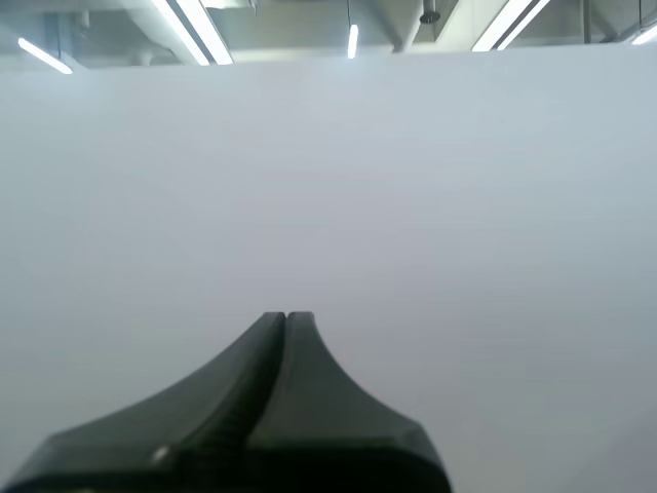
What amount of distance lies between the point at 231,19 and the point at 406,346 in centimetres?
327.6

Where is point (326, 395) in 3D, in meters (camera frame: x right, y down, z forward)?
(-0.002, 0.028, 0.073)

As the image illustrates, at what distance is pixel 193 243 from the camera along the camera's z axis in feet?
1.50

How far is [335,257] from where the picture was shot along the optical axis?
455 mm

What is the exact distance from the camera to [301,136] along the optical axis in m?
0.46

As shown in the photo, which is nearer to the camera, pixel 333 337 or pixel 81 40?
pixel 333 337

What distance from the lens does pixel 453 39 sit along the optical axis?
3665mm

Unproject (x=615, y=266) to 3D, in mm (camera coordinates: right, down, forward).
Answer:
(321, 24, 453)

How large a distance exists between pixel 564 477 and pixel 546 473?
0.067 feet

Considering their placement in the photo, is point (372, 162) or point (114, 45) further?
point (114, 45)

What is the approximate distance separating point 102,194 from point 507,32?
114.31 inches

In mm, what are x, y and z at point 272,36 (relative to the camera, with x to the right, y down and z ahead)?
(-525, -1745, 3310)

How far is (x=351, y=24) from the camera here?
3207mm

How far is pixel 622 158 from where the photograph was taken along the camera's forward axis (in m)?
0.46

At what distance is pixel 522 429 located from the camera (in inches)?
18.01

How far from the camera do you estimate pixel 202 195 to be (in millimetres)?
457

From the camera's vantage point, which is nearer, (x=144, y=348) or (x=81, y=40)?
(x=144, y=348)

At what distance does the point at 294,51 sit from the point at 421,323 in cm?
364.0

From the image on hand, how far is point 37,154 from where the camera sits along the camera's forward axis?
0.46 m

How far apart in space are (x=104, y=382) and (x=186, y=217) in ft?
0.70

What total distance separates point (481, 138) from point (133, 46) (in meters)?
3.68
